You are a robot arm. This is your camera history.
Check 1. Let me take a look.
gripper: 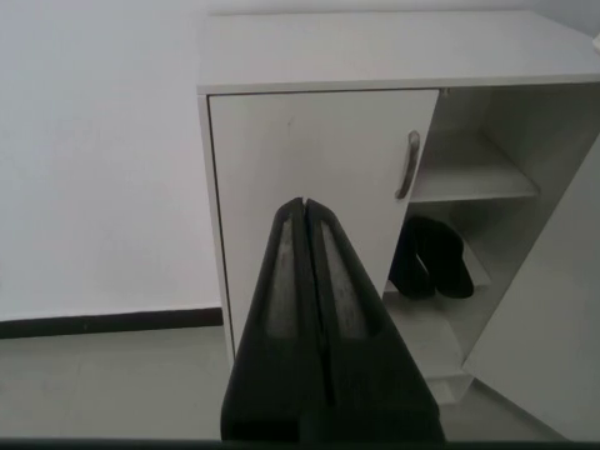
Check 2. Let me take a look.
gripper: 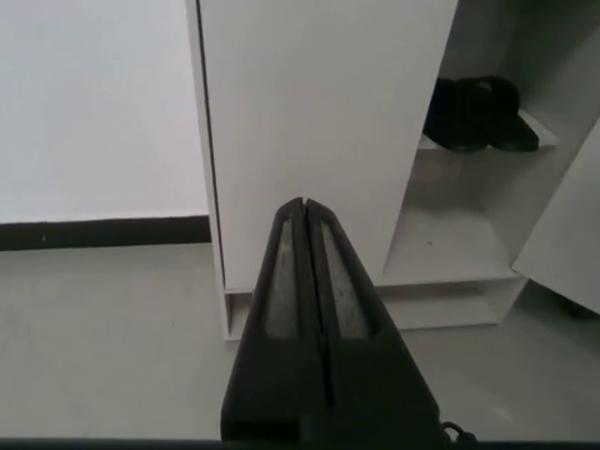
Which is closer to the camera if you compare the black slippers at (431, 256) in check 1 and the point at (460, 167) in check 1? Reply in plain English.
It looks like the point at (460, 167) in check 1 is nearer.
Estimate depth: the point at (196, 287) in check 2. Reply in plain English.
The depth is 0.733 m.
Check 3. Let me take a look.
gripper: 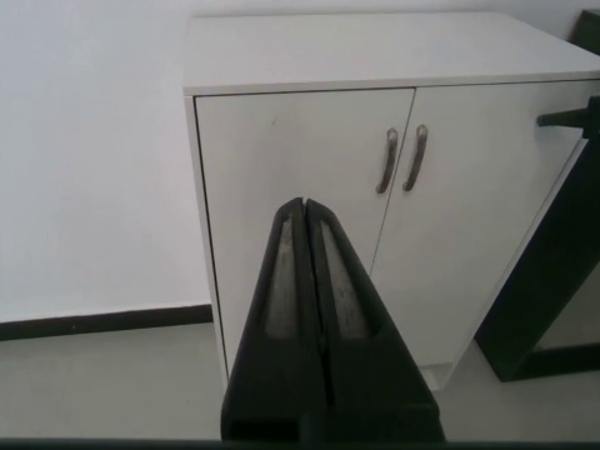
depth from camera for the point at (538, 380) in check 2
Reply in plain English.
Roughly 0.656 m from the viewpoint.
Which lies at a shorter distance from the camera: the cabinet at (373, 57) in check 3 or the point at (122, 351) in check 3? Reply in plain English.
Going with the cabinet at (373, 57) in check 3.
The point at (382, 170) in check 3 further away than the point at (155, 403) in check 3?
Nope
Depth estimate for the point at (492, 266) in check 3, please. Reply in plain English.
Close to 0.649 m.
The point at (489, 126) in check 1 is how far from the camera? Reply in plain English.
The depth is 0.724 m.
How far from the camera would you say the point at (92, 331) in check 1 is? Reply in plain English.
I'd say 0.938 m.
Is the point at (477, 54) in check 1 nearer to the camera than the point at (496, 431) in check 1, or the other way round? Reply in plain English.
Looks like the point at (477, 54) in check 1.
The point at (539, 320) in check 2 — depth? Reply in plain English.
It's roughly 0.739 m from the lens.
